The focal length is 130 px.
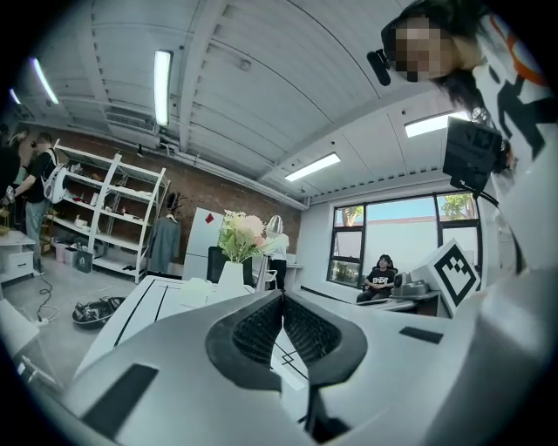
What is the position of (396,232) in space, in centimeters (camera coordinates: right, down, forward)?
(253.9, 17.2, 235.2)

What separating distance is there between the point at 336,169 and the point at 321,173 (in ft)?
1.249

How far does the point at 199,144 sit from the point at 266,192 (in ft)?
6.463

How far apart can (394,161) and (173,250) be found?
422.8 cm

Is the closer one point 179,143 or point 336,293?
point 179,143

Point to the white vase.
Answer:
[231, 275]

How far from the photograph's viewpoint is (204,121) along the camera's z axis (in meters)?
1.720

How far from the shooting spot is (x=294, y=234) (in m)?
4.189

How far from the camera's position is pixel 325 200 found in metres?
3.669

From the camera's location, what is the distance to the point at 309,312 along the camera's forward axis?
70 mm

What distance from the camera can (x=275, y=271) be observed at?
2519 millimetres

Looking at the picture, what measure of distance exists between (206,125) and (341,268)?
169.75 inches

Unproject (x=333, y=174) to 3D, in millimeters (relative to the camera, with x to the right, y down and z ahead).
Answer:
(1184, -1117, 2740)

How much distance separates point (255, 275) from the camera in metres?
2.361

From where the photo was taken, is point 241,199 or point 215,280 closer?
point 215,280

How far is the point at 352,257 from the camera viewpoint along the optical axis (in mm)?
3015

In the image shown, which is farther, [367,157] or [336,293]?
[336,293]

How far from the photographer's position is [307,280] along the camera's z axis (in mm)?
3620
